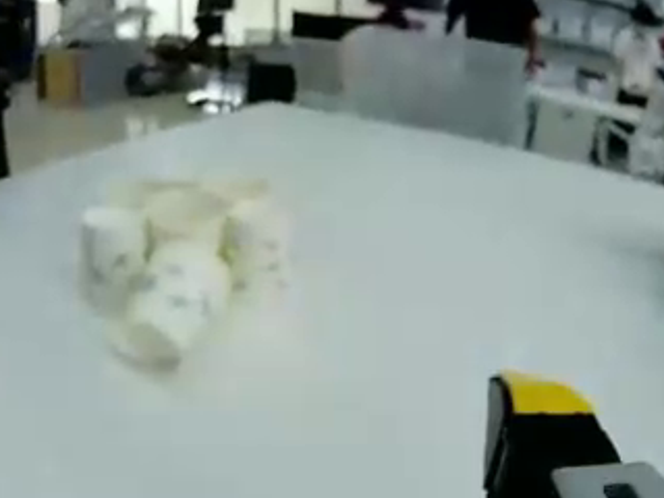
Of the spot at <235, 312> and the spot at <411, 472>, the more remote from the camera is the spot at <235, 312>.
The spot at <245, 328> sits 0.358 m from the camera.
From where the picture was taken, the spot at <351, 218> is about 0.575 m away.
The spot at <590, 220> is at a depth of 0.646 m.
